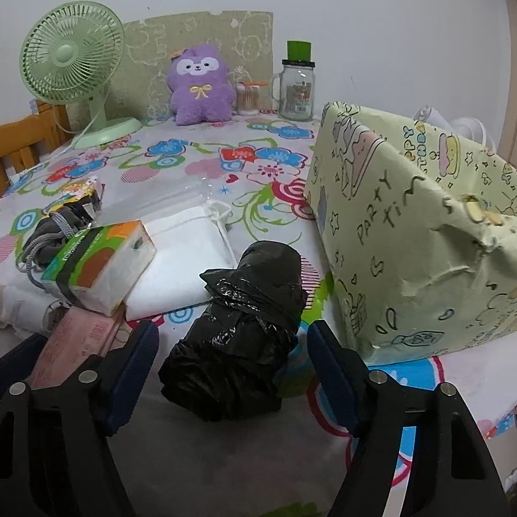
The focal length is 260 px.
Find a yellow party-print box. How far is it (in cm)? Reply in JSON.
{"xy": [446, 252], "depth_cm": 5.8}
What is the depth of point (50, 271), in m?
0.144
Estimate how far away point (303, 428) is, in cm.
10.0
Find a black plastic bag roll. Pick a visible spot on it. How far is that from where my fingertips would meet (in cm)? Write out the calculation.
Where the fingertips would meet: at (234, 328), depth ≈ 12.9 cm
Black plastic bag roll: at (221, 372), depth ≈ 9.4 cm
Ahead = object depth − fingertip depth = 9.4 − 12.9 = -3.5 cm
Right of the fingertips ≈ -0.5 cm
Down from the fingertips ≈ 0.8 cm
Total distance = √(ahead² + right² + down²) = √((-3.5)² + (-0.5)² + 0.8²) = 3.6 cm
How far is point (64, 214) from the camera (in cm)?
18.0
